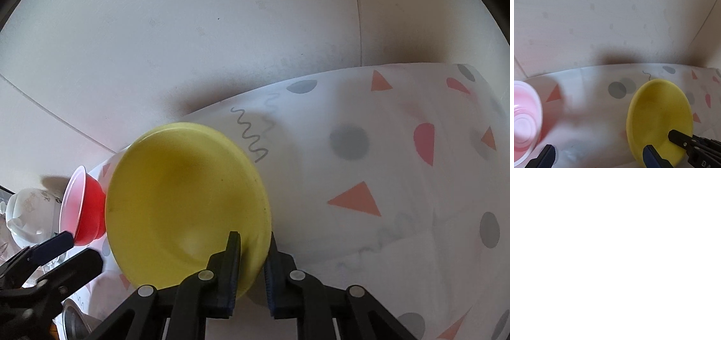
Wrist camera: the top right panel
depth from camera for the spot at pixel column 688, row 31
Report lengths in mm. 225
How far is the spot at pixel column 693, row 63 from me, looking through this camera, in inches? 13
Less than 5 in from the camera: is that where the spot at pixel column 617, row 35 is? no
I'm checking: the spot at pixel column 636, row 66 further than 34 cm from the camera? no
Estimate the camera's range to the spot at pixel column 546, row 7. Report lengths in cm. 12
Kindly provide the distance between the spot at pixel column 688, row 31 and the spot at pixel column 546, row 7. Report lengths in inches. 10
